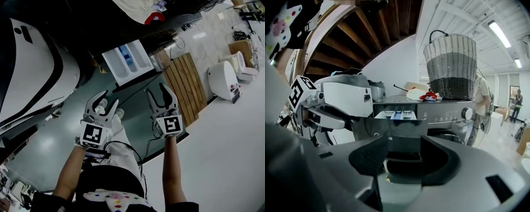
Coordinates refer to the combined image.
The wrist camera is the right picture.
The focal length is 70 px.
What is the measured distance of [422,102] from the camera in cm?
28.0

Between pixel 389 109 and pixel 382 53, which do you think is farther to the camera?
pixel 382 53

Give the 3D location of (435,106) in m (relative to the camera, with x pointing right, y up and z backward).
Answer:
(0.162, -0.001, -0.264)

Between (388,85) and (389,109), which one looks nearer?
(389,109)

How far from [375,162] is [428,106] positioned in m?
0.26

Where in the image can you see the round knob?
(467,114)

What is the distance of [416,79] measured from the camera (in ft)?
5.40

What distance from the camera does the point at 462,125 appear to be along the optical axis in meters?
0.26

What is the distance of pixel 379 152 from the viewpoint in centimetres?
7.3

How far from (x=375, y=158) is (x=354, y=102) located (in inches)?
20.94

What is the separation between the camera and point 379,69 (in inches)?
61.83

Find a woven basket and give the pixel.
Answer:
[452,64]

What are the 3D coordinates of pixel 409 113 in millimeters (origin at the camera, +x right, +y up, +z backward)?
(56, -36, -308)

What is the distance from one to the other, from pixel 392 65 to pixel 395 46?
1.789 ft

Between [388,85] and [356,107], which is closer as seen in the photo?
[356,107]

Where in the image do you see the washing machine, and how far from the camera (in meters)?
(455, 120), 0.263 meters

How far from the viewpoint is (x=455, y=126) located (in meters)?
0.27

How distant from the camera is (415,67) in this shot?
156.4 centimetres

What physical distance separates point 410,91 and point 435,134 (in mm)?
392

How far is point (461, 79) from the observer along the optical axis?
27.9 cm
